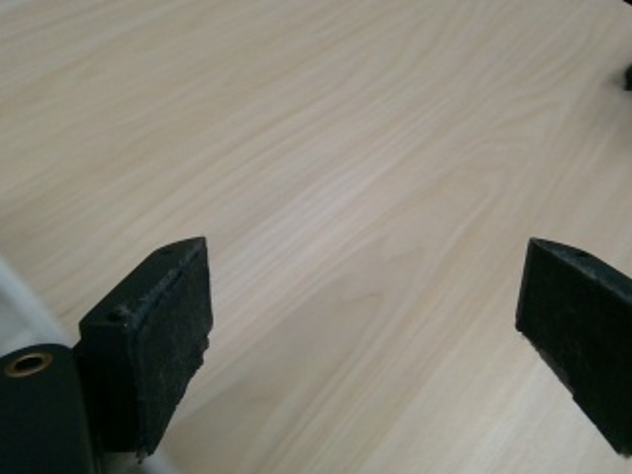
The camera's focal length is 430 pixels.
<question>Range to the spot at pixel [38, 139]?
Options: 0.269 m | 0.408 m</question>
<answer>0.269 m</answer>
<question>how far apart the spot at pixel [599, 180] and the spot at pixel [257, 182]
Options: 0.114 m | 0.250 m</question>
<answer>0.250 m</answer>
<question>Checking: how far is the spot at pixel [222, 431] from the spot at pixel [461, 326]?
Options: 0.138 m | 0.080 m</question>
<answer>0.138 m</answer>
<question>the spot at pixel [222, 431] vs the spot at pixel [257, 182], which is further away
Options: the spot at pixel [257, 182] | the spot at pixel [222, 431]</question>
<answer>the spot at pixel [257, 182]</answer>
<question>So how far away from us is the spot at pixel [488, 52] in this picture?
Options: 0.372 m | 0.666 m | 0.207 m</question>
<answer>0.372 m</answer>
<question>How far away does the spot at pixel [599, 180] sit from the point where this was shot?
Options: 0.508 m | 1.365 m | 0.310 m | 0.832 m</question>
<answer>0.310 m</answer>
<question>Pick the farther one: the spot at pixel [508, 66] or the spot at pixel [461, 326].
Options: the spot at pixel [508, 66] | the spot at pixel [461, 326]</question>
<answer>the spot at pixel [508, 66]</answer>
